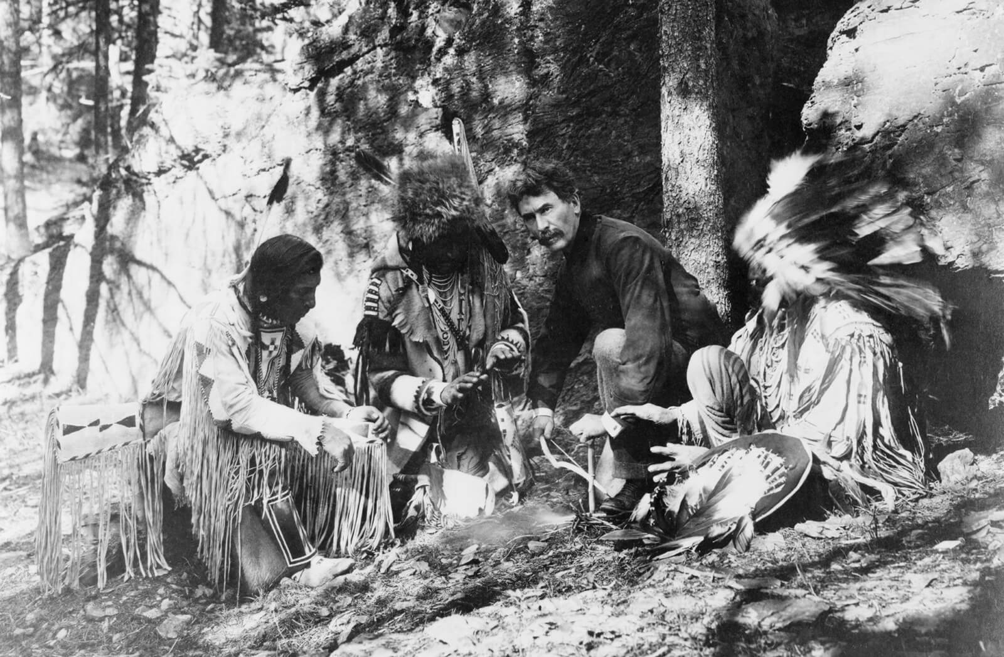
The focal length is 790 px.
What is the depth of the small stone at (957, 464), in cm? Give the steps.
Opposite edges: (937, 470), (976, 461)
Real size ≈ 16.2 cm
Apparent size = sqrt((976 - 937)^2 + (470 - 461)^2) = 40 px
Depth = focal length * real size / apparent size = 790 * 16.2 / 40 = 319.9 cm
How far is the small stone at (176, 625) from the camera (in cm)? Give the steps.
Opposite edges: (162, 637), (186, 614)
Real size ≈ 13.4 cm
Apparent size = sqrt((186 - 162)^2 + (637 - 614)^2) = 33 px
Depth = focal length * real size / apparent size = 790 * 13.4 / 33 = 320.8 cm
